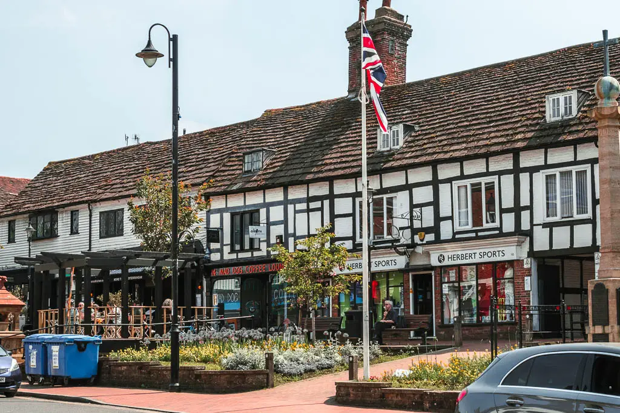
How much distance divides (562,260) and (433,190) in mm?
4831

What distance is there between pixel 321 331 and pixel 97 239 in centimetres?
1646

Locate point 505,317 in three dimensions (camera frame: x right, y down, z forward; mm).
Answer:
(5969, 3387, 27719)

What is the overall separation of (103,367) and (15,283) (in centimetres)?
2573

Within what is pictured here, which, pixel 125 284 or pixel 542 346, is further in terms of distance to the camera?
pixel 125 284

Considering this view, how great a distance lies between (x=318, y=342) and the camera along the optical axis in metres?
23.0

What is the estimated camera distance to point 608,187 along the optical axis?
17.5 m

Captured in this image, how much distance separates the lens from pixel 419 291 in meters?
31.0

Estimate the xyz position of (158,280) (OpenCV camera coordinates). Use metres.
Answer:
(-4.58, 2.23, 27.36)

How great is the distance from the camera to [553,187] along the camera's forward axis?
27.8 m

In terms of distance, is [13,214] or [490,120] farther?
[13,214]

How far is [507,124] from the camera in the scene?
29.7 m

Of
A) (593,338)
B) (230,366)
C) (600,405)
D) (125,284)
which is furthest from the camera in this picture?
(125,284)

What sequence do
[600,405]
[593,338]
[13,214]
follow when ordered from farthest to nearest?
[13,214], [593,338], [600,405]

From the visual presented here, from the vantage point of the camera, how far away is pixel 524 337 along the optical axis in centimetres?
2341

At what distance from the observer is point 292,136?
38000 mm

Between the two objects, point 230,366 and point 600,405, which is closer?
point 600,405

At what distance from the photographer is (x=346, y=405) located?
1730 centimetres

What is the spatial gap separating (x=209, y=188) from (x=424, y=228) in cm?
1078

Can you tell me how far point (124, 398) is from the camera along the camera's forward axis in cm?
1930

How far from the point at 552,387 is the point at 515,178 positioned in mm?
20220

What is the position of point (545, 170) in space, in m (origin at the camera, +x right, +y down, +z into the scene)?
(7.22, -1.10, 27.84)

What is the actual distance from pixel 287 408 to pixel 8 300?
1377cm
